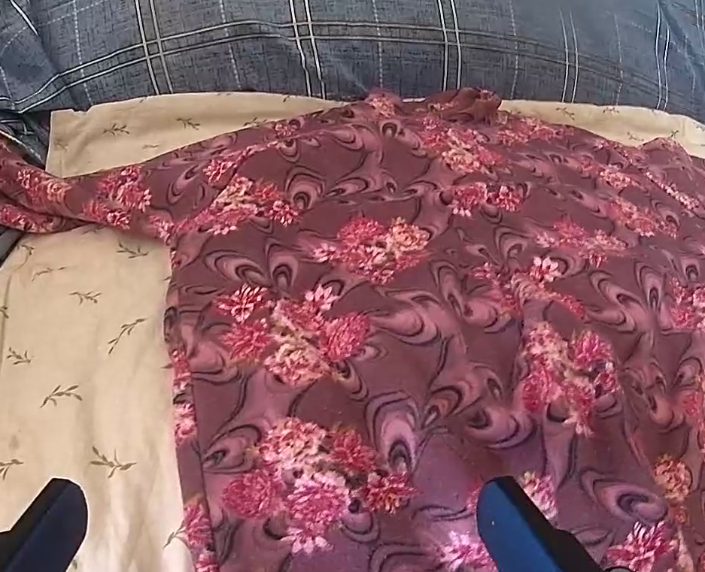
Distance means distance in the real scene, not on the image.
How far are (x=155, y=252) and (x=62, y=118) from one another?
10.04 inches

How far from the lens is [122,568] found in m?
0.14

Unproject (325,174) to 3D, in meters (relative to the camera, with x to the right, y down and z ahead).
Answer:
(-0.017, -0.077, 0.311)

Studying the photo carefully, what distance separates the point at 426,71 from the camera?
17.97 inches

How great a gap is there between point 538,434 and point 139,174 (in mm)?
312

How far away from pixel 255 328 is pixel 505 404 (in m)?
0.12

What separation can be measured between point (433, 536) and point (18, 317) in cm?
27.0

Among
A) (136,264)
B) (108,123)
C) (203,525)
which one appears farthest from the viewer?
(108,123)

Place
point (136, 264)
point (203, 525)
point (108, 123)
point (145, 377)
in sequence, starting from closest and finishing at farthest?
1. point (203, 525)
2. point (145, 377)
3. point (136, 264)
4. point (108, 123)

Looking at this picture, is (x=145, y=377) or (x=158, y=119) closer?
(x=145, y=377)

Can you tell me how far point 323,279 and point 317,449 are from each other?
0.10 meters

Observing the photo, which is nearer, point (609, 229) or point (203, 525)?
point (203, 525)

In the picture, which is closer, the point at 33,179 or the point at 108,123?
the point at 33,179

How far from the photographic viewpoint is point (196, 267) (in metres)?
0.24

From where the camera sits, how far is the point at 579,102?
0.48m

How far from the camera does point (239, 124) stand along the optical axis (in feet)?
1.43

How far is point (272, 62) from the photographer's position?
17.07 inches

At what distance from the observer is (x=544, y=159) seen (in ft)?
1.22

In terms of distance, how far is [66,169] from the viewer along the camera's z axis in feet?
1.21

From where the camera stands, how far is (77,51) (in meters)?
0.39

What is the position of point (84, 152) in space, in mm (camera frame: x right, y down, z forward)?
(-255, -140, 387)

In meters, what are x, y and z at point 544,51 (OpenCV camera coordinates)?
(0.224, -0.272, 0.449)

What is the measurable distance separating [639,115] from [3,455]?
2.260 ft
